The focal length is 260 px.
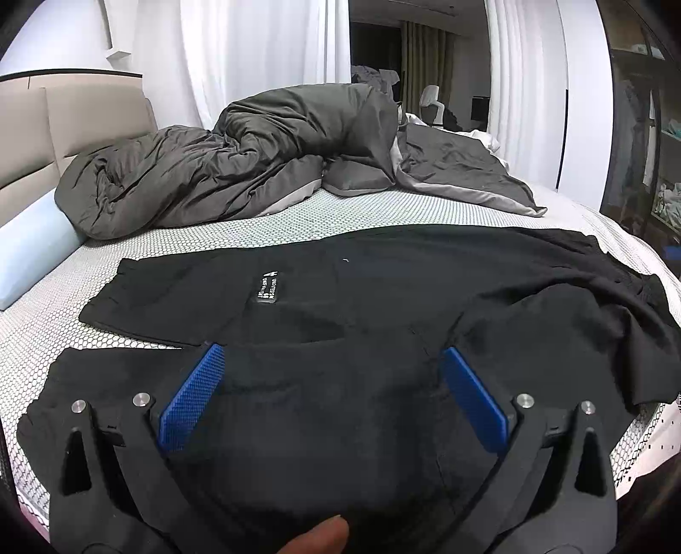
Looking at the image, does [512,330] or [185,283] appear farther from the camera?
[185,283]

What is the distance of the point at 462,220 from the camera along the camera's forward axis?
569 mm

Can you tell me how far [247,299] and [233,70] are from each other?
6.389ft

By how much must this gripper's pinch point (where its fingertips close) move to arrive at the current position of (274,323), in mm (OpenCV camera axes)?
(-64, 24, 145)

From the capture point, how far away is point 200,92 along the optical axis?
1424mm

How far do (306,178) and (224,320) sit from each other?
0.53 meters

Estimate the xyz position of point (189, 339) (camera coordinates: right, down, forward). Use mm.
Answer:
(-160, 77, 251)

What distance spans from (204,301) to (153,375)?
129 millimetres

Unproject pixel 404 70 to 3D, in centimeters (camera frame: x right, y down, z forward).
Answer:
(114.8, -320.2, 318.8)

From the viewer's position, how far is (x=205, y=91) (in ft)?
4.72

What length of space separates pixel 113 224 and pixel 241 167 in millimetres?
382

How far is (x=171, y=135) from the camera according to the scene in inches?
28.02

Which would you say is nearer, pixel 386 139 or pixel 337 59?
pixel 386 139

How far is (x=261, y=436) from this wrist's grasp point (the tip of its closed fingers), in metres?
0.09

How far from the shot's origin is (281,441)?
0.14 meters

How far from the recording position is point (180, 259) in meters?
0.40

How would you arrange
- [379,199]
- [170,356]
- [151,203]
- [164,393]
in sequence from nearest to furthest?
1. [164,393]
2. [170,356]
3. [151,203]
4. [379,199]

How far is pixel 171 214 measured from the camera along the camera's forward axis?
54.5 centimetres

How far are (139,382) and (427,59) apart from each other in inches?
192.57

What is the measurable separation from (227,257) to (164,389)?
0.36 metres

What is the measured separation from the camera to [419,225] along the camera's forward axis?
52.4cm

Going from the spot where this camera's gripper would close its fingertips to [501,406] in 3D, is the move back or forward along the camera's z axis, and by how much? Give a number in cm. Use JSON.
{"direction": "back", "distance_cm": 6.8}

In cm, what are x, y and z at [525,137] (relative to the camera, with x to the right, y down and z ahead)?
(192.4, -132.8, 183.4)

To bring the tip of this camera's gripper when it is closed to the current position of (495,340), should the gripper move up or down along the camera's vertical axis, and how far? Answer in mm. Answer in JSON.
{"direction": "down", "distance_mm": 36}

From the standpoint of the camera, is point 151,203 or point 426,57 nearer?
point 151,203

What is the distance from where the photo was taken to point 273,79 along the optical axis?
149.9 centimetres

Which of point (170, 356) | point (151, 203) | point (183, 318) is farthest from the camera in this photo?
point (151, 203)
